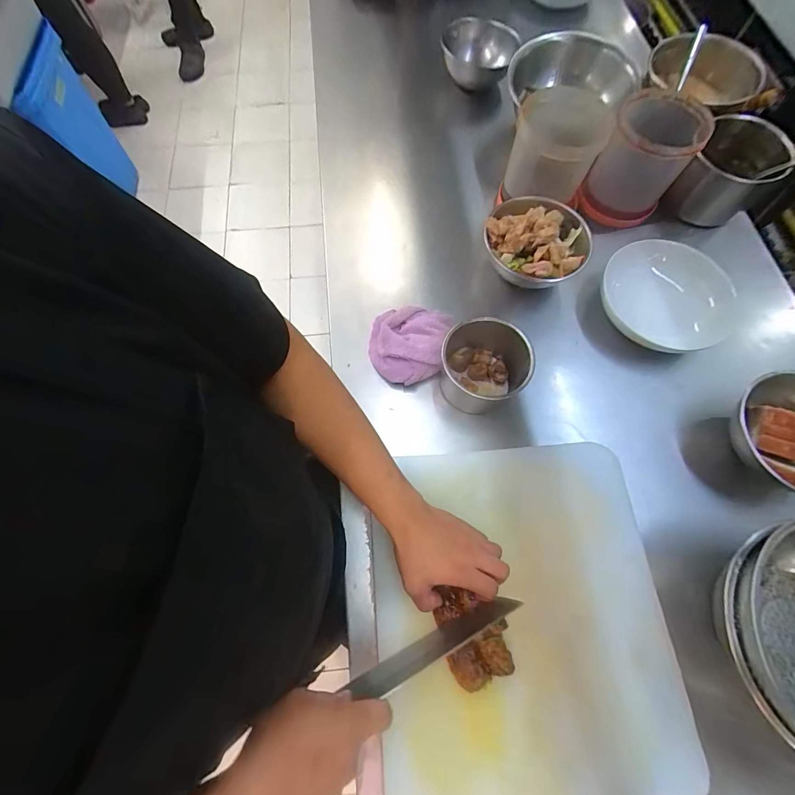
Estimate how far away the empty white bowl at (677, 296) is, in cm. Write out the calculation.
Edges: (600, 296), (735, 296)
Actual size ~ 21.6 cm
Size in pixels = 735 - 600 = 135 px
Focal length ~ 370 px
Distance from the camera = focal length * actual size / size in pixels = 370 * 21.6 / 135 = 59.2 cm
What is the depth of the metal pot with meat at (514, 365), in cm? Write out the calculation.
Edges: (483, 317), (483, 413)
Actual size ~ 14.0 cm
Size in pixels = 413 - 317 = 96 px
Distance from the camera = focal length * actual size / size in pixels = 370 * 14.0 / 96 = 54.0 cm
